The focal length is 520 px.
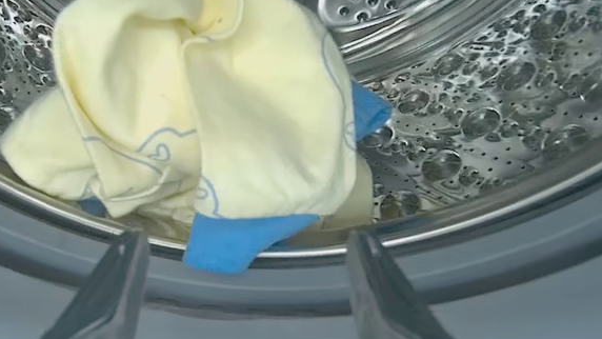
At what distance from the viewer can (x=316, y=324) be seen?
0.645 feet

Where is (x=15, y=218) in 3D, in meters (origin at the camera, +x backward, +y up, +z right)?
(-0.187, -0.019, -0.110)

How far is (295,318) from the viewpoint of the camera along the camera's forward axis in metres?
0.198

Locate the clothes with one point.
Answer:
[195,91]

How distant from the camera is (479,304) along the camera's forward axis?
0.178m

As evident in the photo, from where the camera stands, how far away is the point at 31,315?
0.172 m

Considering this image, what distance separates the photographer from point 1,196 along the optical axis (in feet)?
0.608

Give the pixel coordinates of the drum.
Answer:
(522, 16)

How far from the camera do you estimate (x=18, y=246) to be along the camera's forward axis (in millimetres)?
185

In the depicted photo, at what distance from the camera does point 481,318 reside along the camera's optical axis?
17.4 cm

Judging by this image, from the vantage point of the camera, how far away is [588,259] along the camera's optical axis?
6.48 inches
